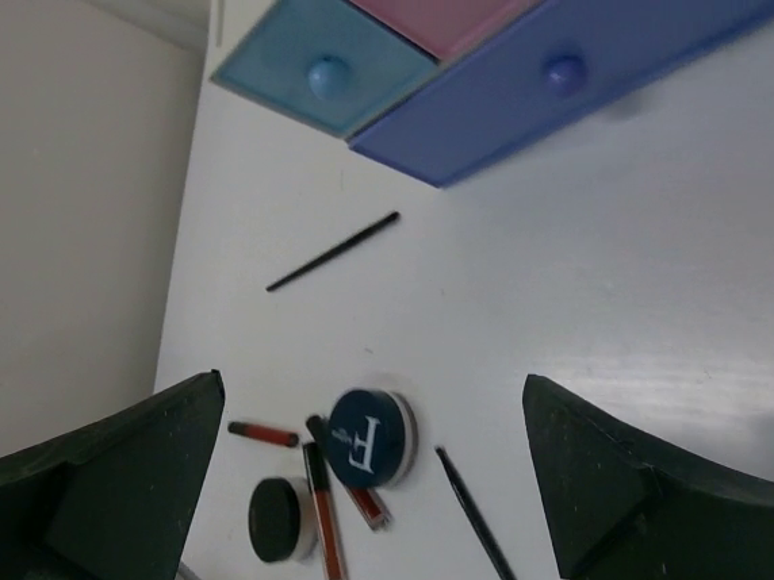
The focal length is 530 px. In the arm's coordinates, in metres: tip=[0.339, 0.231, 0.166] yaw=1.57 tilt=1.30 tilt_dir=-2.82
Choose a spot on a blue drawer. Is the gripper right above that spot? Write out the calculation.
Blue drawer: at (317, 61)
Where the gripper would land: (624, 422)
Offset right in the image ≈ -0.055 m
Offset up in the image ≈ 0.157 m
Image right, in the arm's axes = (cos(yaw), sin(yaw)) = (cos(1.57), sin(1.57)) = (0.001, 1.000)
Image up, in the arm's axes = (-sin(yaw), cos(yaw)) = (-1.000, 0.001)
Move = offset right * image right + offset up * image up = -0.055 * (0.001, 1.000) + 0.157 * (-1.000, 0.001) = (-0.157, -0.055) m
New position = tip + move = (0.339, 0.231) + (-0.157, -0.055) = (0.182, 0.176) m
Distance to move = sqrt((-0.157)^2 + (-0.055)^2) = 0.166 m
Lined up (within 0.02 m)? 0.166 >= 0.02, so no
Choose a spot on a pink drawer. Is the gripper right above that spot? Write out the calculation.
Pink drawer: at (447, 27)
Where the gripper would land: (624, 422)
Offset right in the image ≈ -0.004 m
Offset up in the image ≈ 0.158 m
Image right, in the arm's axes = (cos(yaw), sin(yaw)) = (cos(1.57), sin(1.57)) = (0.001, 1.000)
Image up, in the arm's axes = (-sin(yaw), cos(yaw)) = (-1.000, 0.001)
Move = offset right * image right + offset up * image up = -0.004 * (0.001, 1.000) + 0.158 * (-1.000, 0.001) = (-0.158, -0.004) m
New position = tip + move = (0.339, 0.231) + (-0.158, -0.004) = (0.181, 0.227) m
Distance to move = sqrt((-0.158)^2 + (-0.004)^2) = 0.158 m
Lined up (within 0.02 m)? 0.158 >= 0.02, so no
